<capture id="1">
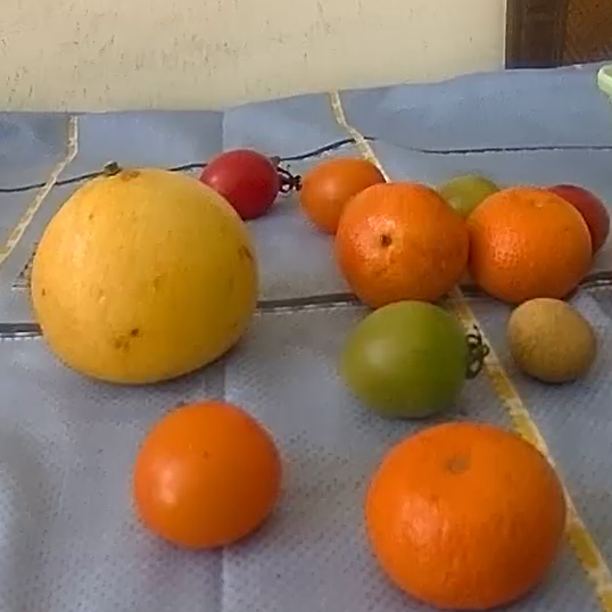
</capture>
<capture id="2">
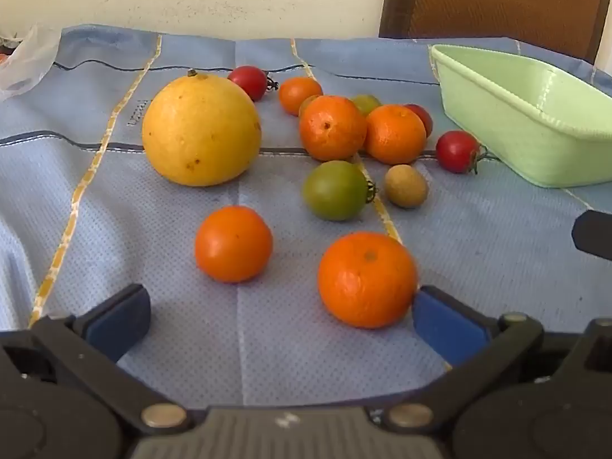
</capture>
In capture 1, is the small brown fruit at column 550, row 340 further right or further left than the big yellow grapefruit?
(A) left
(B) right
B
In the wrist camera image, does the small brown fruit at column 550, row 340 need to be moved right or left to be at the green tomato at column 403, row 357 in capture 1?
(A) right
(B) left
B
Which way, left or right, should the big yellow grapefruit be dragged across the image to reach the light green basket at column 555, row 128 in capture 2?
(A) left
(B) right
B
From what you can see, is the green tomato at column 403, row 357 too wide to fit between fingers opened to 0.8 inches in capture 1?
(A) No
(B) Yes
B
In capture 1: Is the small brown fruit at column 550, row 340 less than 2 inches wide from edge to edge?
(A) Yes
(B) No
A
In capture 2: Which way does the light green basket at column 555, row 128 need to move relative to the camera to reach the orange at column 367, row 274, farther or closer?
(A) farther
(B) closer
B
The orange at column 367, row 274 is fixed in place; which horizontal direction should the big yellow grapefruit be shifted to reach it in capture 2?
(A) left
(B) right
B
